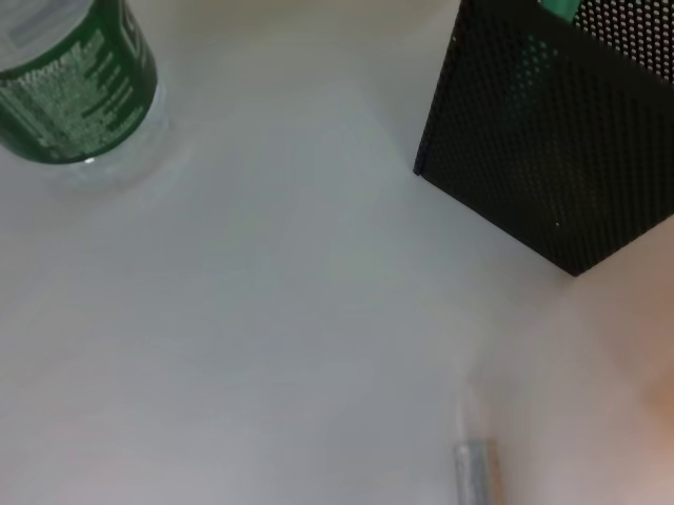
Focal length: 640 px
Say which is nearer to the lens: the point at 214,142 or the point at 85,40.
The point at 85,40

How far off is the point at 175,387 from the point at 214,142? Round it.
9 centimeters

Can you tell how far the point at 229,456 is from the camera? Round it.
21 centimeters

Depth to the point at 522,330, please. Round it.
22 centimeters

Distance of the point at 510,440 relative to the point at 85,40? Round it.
18 centimeters

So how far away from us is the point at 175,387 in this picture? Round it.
22 centimeters

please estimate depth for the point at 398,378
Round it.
22 centimeters

